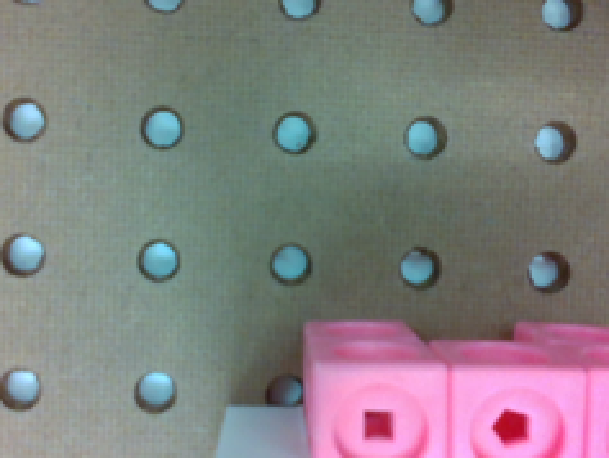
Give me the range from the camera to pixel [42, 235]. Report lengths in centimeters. Around 14.9 centimeters.
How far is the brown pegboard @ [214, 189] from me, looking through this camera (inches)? It's about 5.9 inches away.
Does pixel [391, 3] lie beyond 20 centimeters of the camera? No.
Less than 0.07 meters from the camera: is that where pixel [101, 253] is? No.
